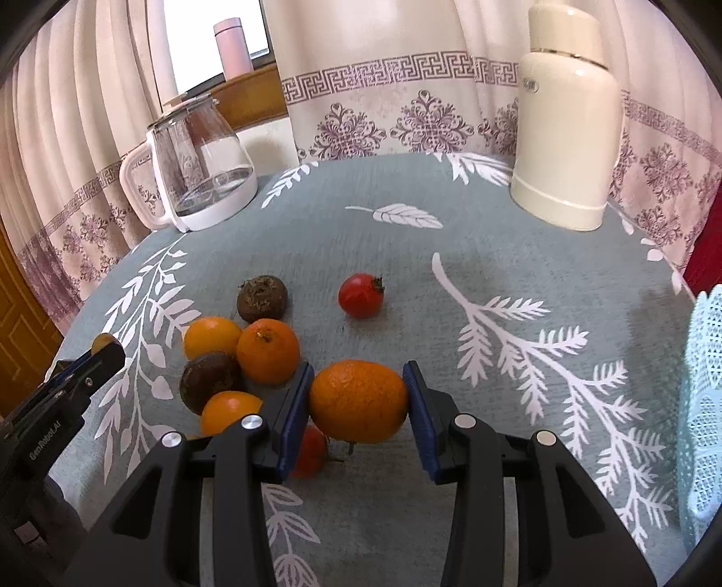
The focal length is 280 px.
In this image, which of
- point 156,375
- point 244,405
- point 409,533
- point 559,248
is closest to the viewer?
point 409,533

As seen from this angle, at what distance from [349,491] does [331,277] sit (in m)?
0.156

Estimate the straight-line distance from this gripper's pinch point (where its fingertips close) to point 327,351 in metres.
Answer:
0.048

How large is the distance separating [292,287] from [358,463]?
0.475ft

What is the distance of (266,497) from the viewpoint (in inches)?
4.26

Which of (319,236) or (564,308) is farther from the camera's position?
(319,236)

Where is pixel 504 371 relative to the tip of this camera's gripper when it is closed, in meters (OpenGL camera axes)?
(0.081, -0.005, -0.008)

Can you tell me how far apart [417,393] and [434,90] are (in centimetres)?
47.2

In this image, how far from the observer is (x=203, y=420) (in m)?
0.118

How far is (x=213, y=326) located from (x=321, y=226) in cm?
15.9

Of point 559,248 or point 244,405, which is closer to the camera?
point 244,405

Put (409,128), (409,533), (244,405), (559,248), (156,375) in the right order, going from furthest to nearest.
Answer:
(409,128) > (559,248) > (156,375) > (244,405) > (409,533)

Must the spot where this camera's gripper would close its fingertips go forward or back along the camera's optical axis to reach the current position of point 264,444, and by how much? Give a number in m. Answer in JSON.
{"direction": "back", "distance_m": 0.062}

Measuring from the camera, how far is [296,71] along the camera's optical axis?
1.094 ft

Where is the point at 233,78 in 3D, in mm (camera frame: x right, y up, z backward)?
(-262, 459, -399)

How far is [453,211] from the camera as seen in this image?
0.262 m

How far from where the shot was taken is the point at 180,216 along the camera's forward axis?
0.343 metres

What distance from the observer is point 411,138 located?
43.5cm

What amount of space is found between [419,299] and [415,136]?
0.383 metres

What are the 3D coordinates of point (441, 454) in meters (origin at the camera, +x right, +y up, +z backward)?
(0.022, -0.043, -0.065)

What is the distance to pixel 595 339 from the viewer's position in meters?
0.134

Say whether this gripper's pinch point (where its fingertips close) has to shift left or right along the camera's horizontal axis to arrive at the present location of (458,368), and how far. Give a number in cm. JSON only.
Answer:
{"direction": "right", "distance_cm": 5.5}

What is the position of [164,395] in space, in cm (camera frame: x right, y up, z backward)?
(-14.4, -7.2, -16.0)

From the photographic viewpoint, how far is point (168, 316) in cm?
22.3

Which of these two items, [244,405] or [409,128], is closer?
[244,405]

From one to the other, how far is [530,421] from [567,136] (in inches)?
9.76

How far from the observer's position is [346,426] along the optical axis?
0.089 meters
